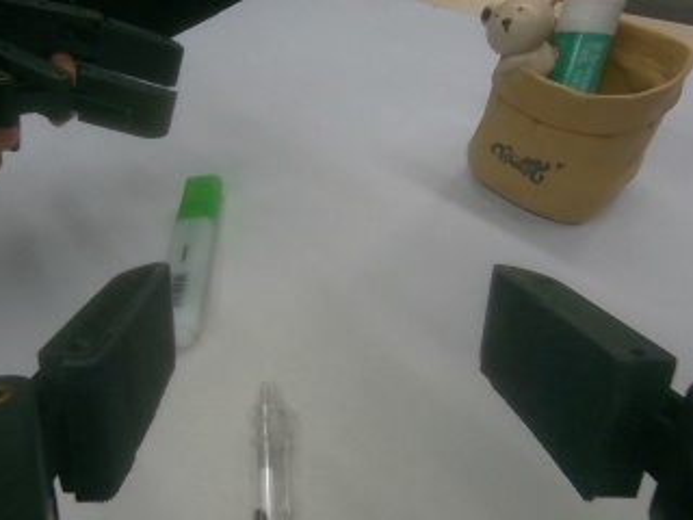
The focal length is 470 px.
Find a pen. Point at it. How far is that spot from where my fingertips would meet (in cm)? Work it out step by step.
Where the fingertips would meet: pixel (322, 287), depth ≈ 11.2 cm
Pen: pixel (200, 200), depth ≈ 29.2 cm
Ahead = object depth − fingertip depth = 29.2 − 11.2 = 18.0 cm
Right of the fingertips ≈ -6.1 cm
Down from the fingertips ≈ -4.4 cm
Straight-line distance = √(ahead² + right² + down²) = √(18.0² + (-6.1)² + (-4.4)²) = 19.5 cm
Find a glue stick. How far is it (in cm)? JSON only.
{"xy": [594, 33], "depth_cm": 21.5}
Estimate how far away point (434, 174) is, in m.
0.293
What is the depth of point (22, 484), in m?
0.049
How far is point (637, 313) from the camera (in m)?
0.212
